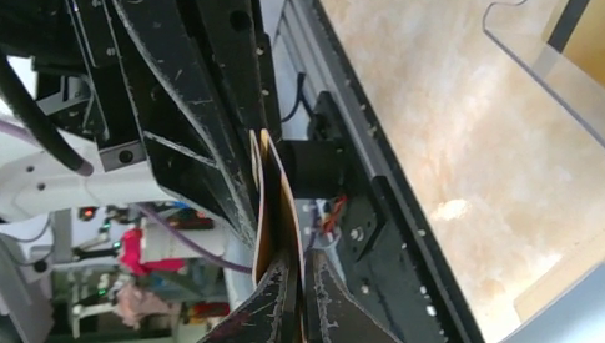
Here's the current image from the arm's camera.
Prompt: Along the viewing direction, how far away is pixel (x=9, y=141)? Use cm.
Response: 37.8 cm

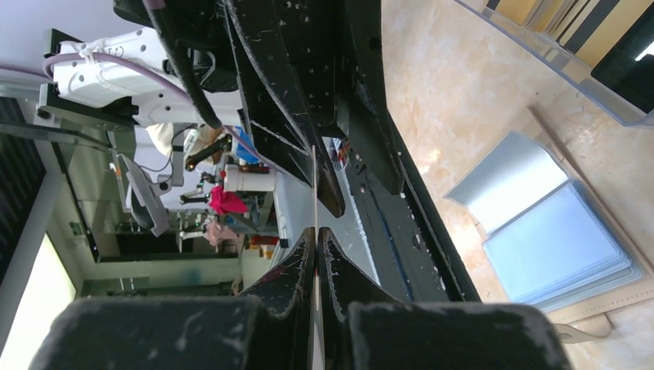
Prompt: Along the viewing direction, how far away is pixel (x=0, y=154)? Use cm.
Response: 332.3 cm

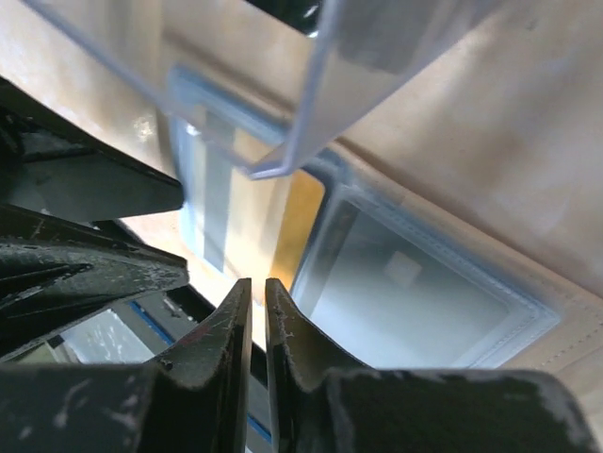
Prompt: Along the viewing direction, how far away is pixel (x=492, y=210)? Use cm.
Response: 10.5 cm

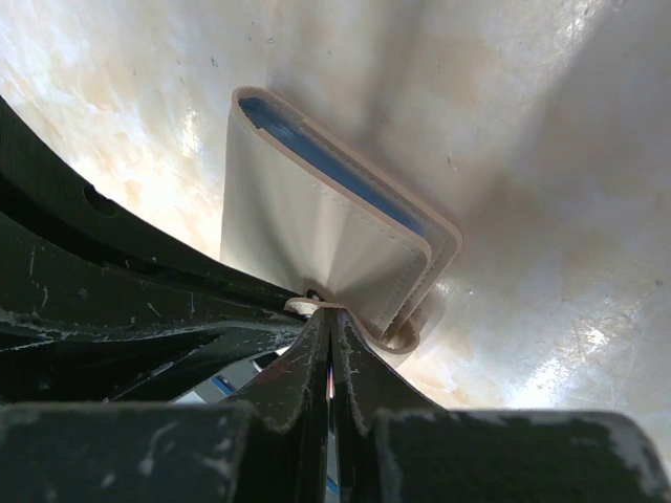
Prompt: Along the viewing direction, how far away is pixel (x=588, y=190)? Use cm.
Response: 9.3 cm

